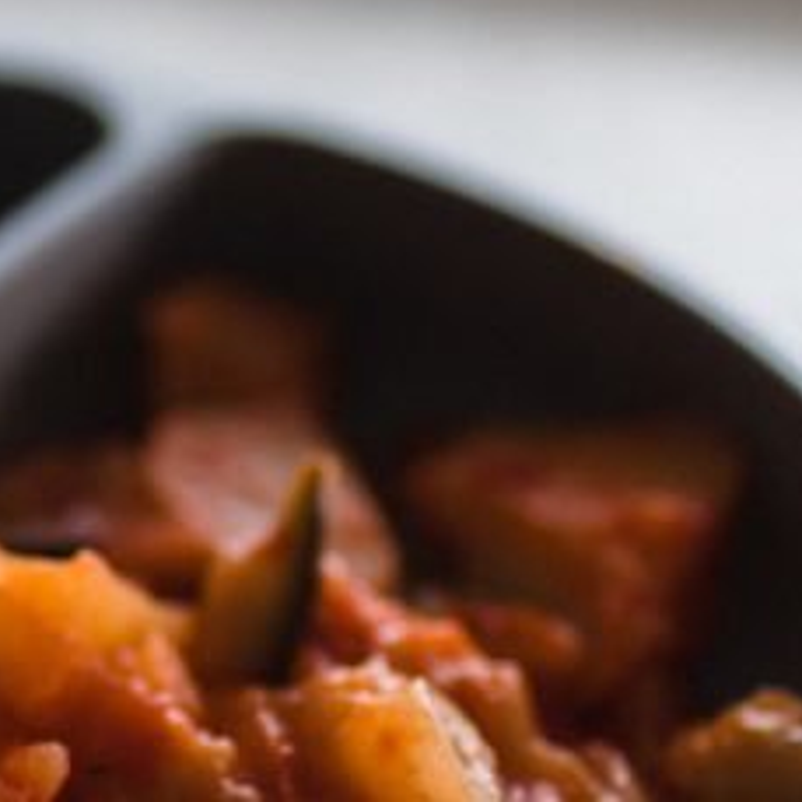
* **the diced vegetable @ <586, 530> distance to camera (millimeters):** 504
* **the green vegetable piece distance to camera (millimeters):** 487
* **the surface at <450, 288> distance to camera (millimeters):** 531
* **the surface at <474, 99> distance to camera (millimeters):** 615
* **the surface at <565, 54> distance to camera (millimeters):** 625
* **the surface at <436, 194> distance to camera (millimeters):** 529
* **distance the surface at <474, 99> to the diced vegetable @ <586, 530> (millimeters):** 118
